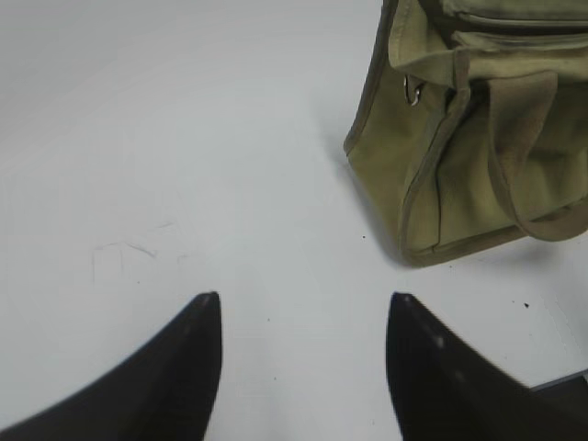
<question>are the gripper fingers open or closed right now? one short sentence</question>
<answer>The gripper fingers are open.</answer>
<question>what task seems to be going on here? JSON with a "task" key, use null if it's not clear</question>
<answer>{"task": null}</answer>
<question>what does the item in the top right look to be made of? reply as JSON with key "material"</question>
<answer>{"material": "fabric"}</answer>
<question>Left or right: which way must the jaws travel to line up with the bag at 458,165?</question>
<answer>Right.</answer>
